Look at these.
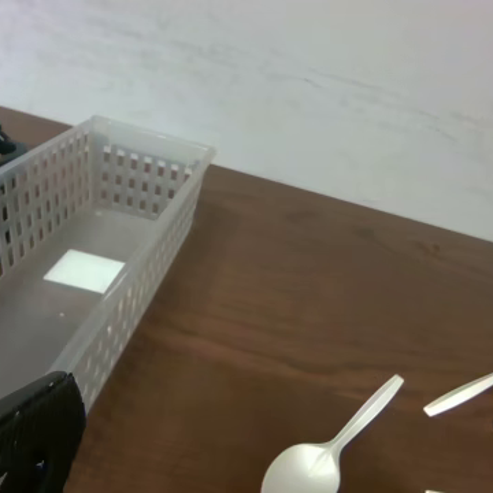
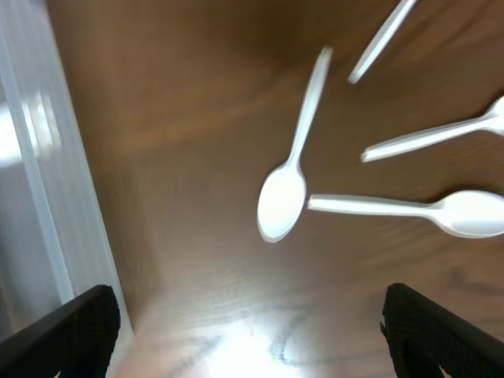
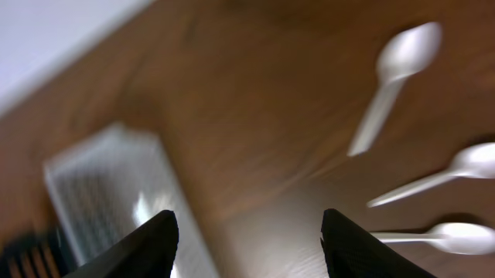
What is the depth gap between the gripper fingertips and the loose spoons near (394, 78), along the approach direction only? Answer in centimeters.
~25.0 centimetres.
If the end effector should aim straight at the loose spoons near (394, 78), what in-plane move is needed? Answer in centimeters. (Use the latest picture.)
Right 18.9 centimetres; up 0.8 centimetres.
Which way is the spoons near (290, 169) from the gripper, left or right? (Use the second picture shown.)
Right.
